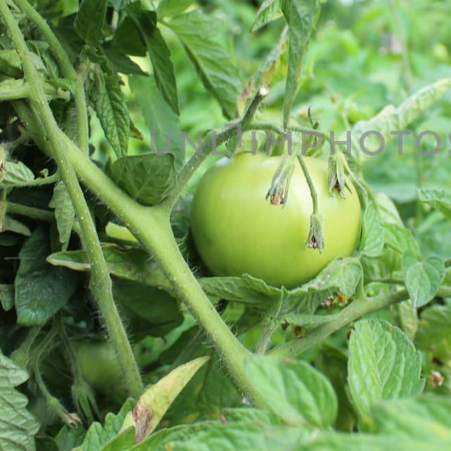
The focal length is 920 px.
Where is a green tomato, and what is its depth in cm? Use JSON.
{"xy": [267, 224], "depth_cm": 43.3}
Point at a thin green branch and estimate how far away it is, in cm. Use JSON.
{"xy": [69, 180], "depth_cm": 40.9}
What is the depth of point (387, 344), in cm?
38.8
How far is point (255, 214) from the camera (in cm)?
43.3
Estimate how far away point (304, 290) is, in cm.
43.1
